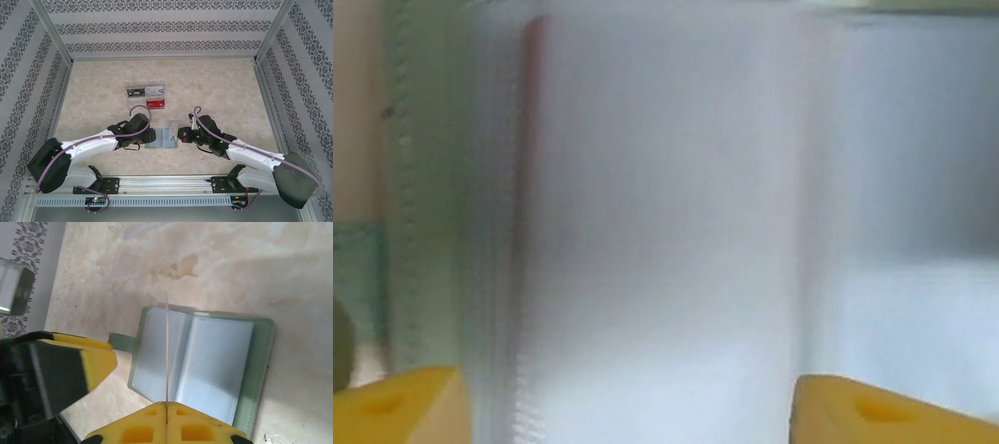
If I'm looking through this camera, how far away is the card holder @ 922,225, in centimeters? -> 16.5 centimeters.
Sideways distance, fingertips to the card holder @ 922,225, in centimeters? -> 6.5 centimeters right.
